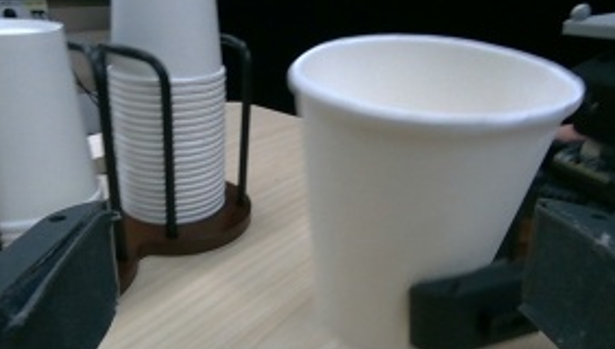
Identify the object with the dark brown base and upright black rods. It is a holder for stacked cups.
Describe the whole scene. A plain white cup stands close to the camera over a light wood-grain tabletop, with dark gripper fingers at the lower edges. To the left, more white cups are stacked in a holder with a brown base and black rods. The background is mostly dark.
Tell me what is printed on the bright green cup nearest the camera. The cup nearest the camera is plain white rather than green, and no print is visible on it.
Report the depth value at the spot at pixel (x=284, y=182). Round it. Approximately 41 cm
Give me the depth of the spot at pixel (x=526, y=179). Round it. Approximately 14 cm
